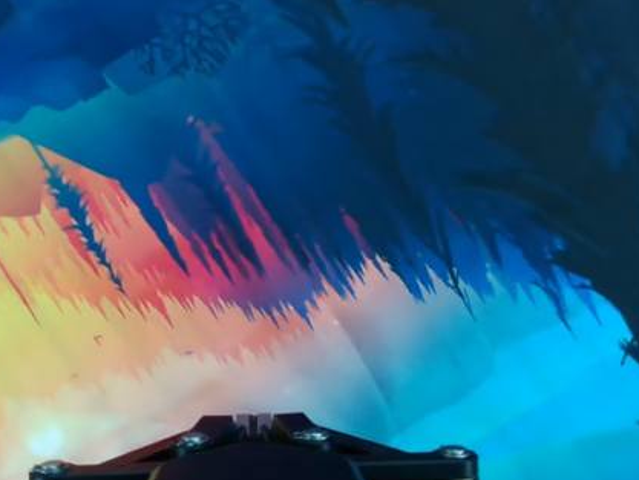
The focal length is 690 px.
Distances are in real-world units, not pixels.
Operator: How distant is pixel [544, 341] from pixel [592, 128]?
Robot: 141 mm
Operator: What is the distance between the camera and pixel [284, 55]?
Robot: 446 mm
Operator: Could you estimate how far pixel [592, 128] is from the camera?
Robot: 465 mm
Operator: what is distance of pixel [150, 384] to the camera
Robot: 441 mm
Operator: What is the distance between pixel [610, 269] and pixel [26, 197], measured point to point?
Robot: 380 mm
